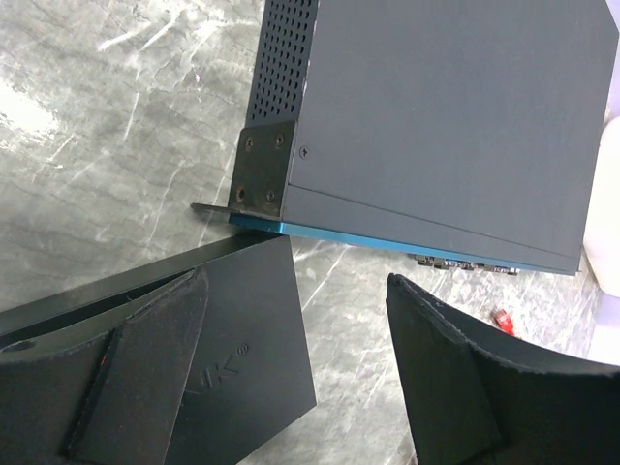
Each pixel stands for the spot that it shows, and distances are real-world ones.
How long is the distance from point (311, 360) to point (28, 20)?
210mm

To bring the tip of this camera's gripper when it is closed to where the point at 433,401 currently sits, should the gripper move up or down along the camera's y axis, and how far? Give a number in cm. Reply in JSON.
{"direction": "down", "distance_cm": 2.4}

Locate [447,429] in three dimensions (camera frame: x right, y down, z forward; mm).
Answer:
(31, 43, 84)

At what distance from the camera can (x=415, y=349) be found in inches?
4.26

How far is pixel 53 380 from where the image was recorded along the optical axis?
0.212 ft

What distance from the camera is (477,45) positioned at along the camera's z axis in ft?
0.769

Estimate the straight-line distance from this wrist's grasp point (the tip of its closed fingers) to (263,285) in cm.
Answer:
2.9

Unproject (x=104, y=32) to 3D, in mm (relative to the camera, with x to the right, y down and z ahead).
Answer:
(-78, -77, 143)

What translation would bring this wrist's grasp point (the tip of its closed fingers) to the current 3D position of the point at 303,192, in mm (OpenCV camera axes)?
(4, -36, 11)

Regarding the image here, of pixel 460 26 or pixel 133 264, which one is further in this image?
pixel 460 26

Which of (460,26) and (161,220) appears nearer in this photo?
(161,220)

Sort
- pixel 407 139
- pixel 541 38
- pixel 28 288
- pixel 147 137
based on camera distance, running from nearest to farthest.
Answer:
pixel 28 288
pixel 147 137
pixel 407 139
pixel 541 38

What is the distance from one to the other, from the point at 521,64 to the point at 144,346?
1.021 ft

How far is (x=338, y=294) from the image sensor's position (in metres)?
0.244

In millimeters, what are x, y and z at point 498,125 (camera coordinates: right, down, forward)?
(135, -78, 267)

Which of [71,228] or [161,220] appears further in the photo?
[161,220]

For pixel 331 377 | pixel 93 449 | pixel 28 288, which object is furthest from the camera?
pixel 331 377

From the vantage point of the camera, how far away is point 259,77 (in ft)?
0.595

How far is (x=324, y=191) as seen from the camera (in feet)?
0.548

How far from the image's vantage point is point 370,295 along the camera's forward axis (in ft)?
0.872

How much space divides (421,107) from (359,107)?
50 mm

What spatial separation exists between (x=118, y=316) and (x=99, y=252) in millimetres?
66

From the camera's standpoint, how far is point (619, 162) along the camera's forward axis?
54.1 centimetres

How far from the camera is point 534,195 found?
12.82 inches

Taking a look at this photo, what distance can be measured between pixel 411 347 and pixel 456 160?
0.160m

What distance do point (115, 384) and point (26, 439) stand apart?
0.023 m

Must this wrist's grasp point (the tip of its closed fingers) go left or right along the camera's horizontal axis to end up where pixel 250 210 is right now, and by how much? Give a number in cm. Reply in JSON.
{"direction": "left", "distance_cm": 2.0}
